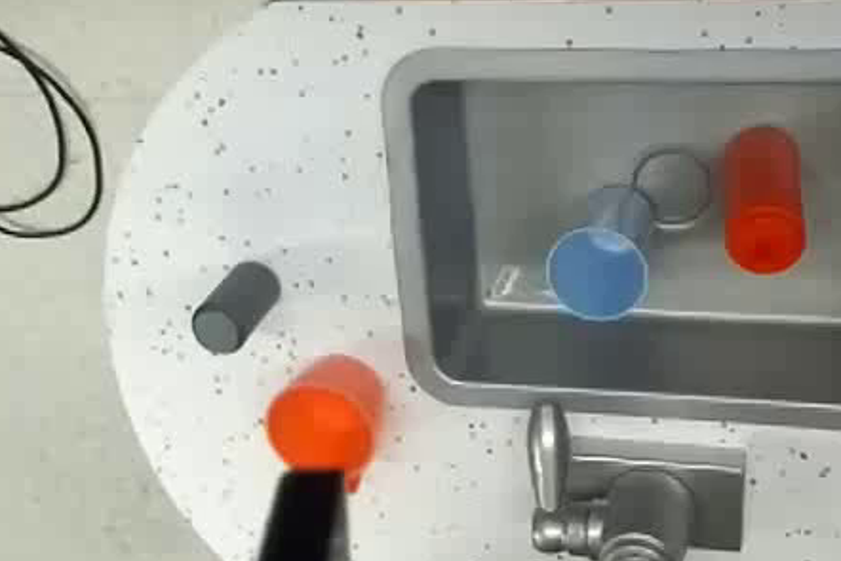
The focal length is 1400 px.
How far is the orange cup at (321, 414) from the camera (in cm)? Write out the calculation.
True size ≈ 5.4 cm
Endpoints: (274, 397), (377, 435)
Size in the image = √((377 - 274)² + (435 - 397)²) = 110 px
Distance from the camera = focal length × true size / size in the image = 1400 × 5.4 / 110 = 68.7 cm
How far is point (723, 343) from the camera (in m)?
0.676
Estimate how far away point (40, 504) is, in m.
1.542
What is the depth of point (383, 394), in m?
0.711
